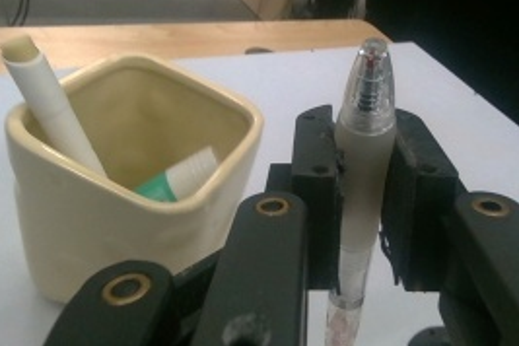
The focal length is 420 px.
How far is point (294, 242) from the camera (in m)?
0.064
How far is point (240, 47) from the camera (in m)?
0.505
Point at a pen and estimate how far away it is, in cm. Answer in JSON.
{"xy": [366, 121], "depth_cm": 9.1}
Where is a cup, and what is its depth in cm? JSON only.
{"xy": [154, 113], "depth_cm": 22.4}
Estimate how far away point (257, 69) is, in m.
0.444
